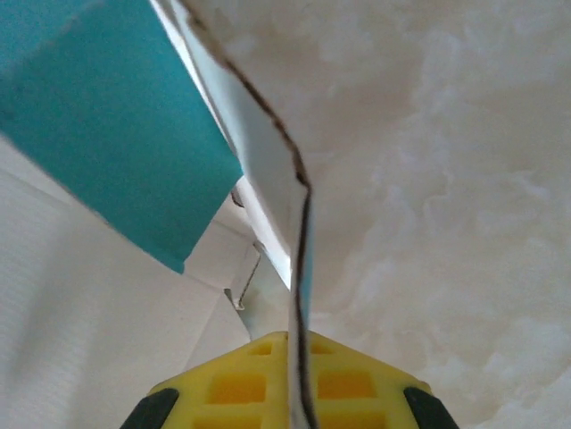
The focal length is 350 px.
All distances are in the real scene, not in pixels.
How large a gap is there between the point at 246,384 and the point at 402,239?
0.12 meters

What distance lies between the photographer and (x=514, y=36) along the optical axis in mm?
175

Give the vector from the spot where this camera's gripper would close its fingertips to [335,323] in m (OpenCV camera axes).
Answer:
(0.023, 0.014, 0.072)

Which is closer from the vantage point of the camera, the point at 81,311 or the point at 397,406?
the point at 397,406

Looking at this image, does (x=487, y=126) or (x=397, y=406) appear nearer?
(x=397, y=406)

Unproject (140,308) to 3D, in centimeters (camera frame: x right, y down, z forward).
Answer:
(-7.2, 4.4, 17.2)

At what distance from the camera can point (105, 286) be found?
17.5cm

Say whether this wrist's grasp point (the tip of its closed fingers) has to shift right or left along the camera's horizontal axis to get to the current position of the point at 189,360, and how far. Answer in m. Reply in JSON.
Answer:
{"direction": "left", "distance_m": 0.047}

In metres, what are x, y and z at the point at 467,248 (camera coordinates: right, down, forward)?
(0.086, 0.014, 0.165)

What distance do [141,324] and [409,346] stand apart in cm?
12.9

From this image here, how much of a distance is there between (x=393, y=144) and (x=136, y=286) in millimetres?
145

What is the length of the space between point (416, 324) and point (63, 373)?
17.2cm

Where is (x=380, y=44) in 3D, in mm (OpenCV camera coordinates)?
(49, -90, 180)

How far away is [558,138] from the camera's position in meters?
0.17

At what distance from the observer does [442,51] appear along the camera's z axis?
0.18m

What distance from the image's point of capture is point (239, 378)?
0.233 ft

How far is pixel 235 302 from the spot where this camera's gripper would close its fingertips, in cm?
8.0

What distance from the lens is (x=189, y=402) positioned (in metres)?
0.06

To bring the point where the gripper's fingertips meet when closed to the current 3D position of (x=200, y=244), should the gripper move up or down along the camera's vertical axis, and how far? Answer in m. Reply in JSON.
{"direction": "up", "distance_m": 0.022}

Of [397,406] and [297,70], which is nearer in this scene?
[397,406]

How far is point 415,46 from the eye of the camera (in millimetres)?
178

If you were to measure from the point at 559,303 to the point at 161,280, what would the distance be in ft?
0.61

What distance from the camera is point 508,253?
0.16 m

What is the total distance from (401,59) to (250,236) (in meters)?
0.12

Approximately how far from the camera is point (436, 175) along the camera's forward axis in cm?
17.0
